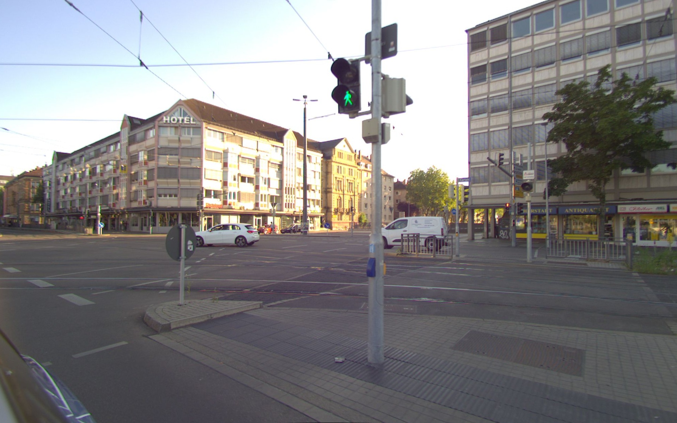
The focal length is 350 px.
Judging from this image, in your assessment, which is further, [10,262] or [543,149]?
[543,149]

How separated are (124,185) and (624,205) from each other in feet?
215

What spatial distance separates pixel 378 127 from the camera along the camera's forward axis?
349cm

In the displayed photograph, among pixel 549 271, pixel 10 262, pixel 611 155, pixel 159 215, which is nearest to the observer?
pixel 549 271

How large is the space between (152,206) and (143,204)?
2.29m

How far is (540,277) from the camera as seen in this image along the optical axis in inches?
392

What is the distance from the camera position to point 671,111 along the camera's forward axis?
79.3ft

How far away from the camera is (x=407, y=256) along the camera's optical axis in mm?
15839

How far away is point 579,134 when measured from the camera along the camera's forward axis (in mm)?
22545

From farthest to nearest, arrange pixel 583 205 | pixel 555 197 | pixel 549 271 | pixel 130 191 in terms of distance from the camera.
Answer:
pixel 130 191
pixel 555 197
pixel 583 205
pixel 549 271

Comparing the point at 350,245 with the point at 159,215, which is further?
the point at 159,215

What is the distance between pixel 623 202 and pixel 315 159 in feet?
188

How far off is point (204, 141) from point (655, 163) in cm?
5139

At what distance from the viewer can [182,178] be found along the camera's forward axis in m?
52.6

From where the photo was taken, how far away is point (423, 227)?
18810 mm

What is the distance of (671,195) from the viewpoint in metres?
24.1

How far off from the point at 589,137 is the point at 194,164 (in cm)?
4811

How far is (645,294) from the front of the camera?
7622mm

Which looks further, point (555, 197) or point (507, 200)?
point (507, 200)

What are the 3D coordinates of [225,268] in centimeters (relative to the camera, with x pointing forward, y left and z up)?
(1135, 347, -183)

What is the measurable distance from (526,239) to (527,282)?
2336 cm

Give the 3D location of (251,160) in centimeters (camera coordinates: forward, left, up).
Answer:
(6213, 1451, 860)

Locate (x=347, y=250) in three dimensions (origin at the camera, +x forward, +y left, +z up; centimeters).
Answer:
(1963, -79, -219)
